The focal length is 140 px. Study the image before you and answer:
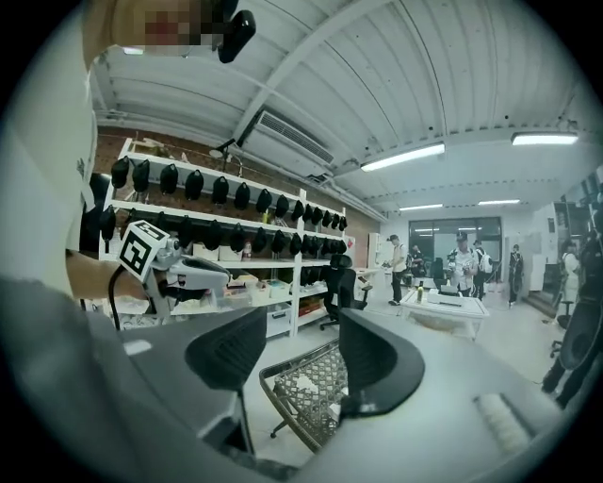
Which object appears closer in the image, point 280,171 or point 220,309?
point 220,309

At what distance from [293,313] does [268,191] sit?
58.85 inches

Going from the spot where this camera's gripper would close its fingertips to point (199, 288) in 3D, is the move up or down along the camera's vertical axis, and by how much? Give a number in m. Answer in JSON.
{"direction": "down", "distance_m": 0.033}

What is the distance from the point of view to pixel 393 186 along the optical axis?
2.988 meters

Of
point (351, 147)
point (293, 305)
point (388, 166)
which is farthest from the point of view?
point (388, 166)

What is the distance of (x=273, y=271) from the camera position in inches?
85.86

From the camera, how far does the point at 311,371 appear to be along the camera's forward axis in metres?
0.520

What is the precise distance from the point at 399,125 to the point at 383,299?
3.539 m

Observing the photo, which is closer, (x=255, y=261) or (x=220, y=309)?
(x=220, y=309)

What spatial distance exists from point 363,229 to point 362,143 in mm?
2795

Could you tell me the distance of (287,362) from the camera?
0.563m

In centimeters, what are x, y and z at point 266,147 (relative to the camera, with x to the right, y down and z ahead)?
(-52.2, -124.7, 172.2)

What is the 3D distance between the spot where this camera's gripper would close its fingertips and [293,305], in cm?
179.0

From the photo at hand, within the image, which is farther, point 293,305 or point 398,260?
point 398,260

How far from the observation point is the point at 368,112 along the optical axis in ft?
4.242

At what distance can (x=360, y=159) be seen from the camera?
2269 mm

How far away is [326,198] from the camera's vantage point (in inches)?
121.87

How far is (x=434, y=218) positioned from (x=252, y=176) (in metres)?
5.251

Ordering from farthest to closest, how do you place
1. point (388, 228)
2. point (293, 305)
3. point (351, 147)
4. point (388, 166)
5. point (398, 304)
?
point (388, 228) → point (398, 304) → point (388, 166) → point (351, 147) → point (293, 305)

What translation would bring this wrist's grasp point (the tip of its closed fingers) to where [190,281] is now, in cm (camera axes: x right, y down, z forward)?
(-18.1, 1.8, 8.8)

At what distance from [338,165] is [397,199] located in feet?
6.504

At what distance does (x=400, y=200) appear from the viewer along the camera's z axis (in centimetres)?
325.3

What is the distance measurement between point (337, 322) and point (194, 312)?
5.961ft

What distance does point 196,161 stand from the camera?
4.835 feet

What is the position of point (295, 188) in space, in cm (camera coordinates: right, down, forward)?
(-16.4, -93.1, 253.6)

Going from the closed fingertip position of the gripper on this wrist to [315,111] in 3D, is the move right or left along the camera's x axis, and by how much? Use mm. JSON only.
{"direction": "right", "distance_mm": 141}

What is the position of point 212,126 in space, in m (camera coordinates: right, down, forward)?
(-1.330, -1.620, 1.529)
